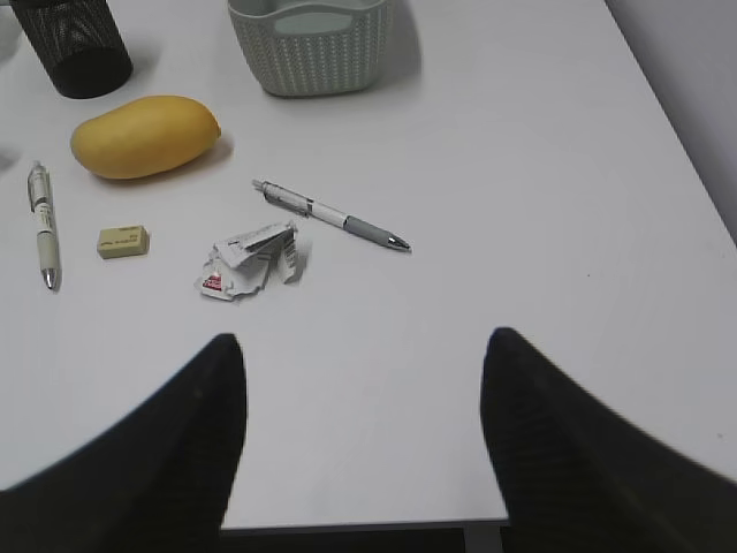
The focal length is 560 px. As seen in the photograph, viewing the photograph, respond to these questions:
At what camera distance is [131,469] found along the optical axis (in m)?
0.072

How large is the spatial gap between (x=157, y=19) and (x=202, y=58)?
0.331 ft

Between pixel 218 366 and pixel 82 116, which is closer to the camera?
pixel 218 366

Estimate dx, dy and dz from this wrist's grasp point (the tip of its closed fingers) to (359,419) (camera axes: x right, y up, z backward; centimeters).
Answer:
(-0.5, -7.5, -22.5)

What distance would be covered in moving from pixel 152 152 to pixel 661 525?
461 mm

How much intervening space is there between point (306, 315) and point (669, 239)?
272mm

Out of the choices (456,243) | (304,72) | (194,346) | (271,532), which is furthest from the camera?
(304,72)

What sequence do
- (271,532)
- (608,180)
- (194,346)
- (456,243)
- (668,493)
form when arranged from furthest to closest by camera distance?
(608,180) > (456,243) > (194,346) > (271,532) > (668,493)

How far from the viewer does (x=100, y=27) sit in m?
0.524

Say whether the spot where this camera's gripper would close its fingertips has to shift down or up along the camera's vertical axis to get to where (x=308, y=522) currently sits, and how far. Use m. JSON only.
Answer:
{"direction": "down", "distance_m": 0.121}

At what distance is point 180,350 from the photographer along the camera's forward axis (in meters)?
0.382

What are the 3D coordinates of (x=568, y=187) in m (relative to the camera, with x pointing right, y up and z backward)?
(0.159, 0.055, -0.455)

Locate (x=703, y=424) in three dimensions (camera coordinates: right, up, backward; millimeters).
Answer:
(196, -100, -337)

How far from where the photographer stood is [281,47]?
1.599ft

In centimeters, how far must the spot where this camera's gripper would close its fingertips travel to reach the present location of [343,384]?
24.7

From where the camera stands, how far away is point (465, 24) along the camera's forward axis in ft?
1.970

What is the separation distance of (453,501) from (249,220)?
0.838 feet

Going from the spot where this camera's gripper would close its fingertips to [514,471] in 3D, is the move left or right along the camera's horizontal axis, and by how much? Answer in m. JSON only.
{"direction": "right", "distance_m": 0.027}

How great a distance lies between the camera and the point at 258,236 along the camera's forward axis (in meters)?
0.397

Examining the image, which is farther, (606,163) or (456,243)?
(606,163)

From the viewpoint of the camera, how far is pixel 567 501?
0.078 metres

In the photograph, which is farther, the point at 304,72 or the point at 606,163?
the point at 304,72

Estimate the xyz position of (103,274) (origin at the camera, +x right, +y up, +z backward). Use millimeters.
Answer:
(-199, -14, -424)

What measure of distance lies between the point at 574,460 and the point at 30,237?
47.8 cm

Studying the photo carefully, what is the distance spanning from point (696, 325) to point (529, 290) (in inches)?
4.24

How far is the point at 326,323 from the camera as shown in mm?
389

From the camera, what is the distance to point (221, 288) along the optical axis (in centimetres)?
40.7
